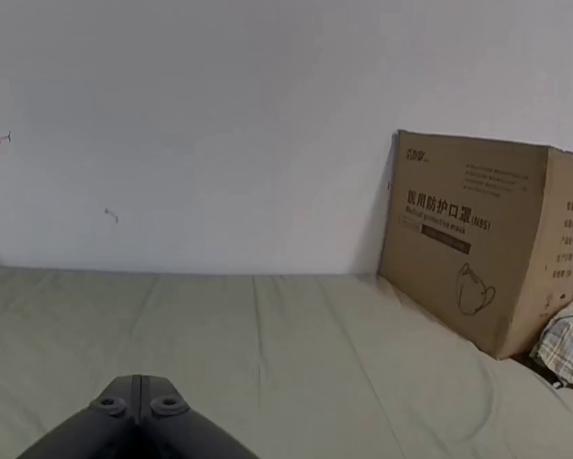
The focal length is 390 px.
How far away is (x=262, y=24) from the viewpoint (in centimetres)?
106.7

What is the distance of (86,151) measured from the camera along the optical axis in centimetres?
96.9

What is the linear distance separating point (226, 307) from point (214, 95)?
23.45 inches

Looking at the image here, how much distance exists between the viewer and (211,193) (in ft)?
3.722

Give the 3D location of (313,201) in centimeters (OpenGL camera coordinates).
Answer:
(8.8, 8.7, -126.3)

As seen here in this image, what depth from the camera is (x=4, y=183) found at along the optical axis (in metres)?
0.895

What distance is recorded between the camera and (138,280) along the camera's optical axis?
102.2 cm

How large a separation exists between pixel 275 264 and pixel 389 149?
55.0 centimetres

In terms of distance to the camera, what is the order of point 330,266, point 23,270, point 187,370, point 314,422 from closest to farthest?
point 314,422
point 187,370
point 23,270
point 330,266

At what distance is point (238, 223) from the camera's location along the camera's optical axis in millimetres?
1188

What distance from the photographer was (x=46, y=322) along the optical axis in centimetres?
69.9

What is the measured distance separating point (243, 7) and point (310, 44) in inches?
9.21

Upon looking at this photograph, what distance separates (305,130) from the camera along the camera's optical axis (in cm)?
119.5

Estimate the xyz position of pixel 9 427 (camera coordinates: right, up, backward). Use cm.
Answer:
(-36.1, -29.6, -39.9)

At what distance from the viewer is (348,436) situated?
1.874 feet

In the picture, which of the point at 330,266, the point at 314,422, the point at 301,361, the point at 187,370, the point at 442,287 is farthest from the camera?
the point at 330,266

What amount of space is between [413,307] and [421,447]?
24.18 inches

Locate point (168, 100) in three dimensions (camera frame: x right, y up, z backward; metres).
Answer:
(-0.318, 0.370, -1.020)

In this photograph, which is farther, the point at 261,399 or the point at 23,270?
the point at 23,270

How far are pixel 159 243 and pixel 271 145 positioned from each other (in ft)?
1.481

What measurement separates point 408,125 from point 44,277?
1275mm

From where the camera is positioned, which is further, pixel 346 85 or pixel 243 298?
pixel 346 85

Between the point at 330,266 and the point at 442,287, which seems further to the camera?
the point at 330,266
